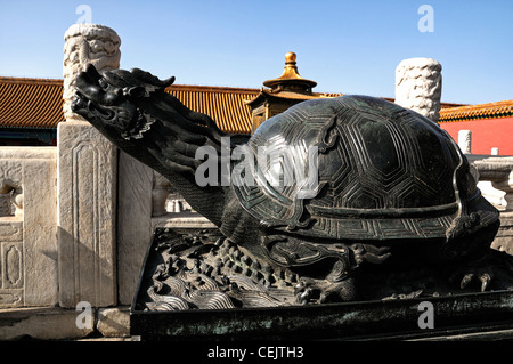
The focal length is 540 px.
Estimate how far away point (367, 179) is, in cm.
190.5
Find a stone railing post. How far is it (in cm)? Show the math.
Location: (87, 179)
Edge pixels: (87, 24), (87, 300)
Size in pixels = 300 - 24 = 276 px
Physical size ≈ 162.7 cm
Depth = focal length × physical size / size in pixels = 540 × 162.7 / 276 = 318.3 cm
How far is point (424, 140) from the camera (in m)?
2.002
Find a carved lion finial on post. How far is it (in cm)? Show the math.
Location: (84, 54)
Edge pixels: (64, 115), (103, 25)
Size in pixels = √((103 - 64)² + (115 - 25)²) = 98 px
Physical size ≈ 58.9 cm
Depth = focal length × physical size / size in pixels = 540 × 58.9 / 98 = 324.6 cm
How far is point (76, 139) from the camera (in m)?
3.111
